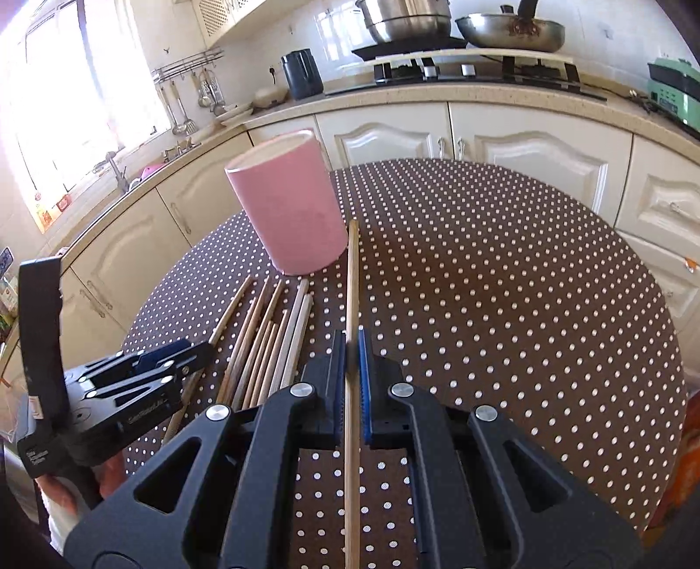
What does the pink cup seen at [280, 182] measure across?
3.0 in
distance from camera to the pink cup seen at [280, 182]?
7.5 in
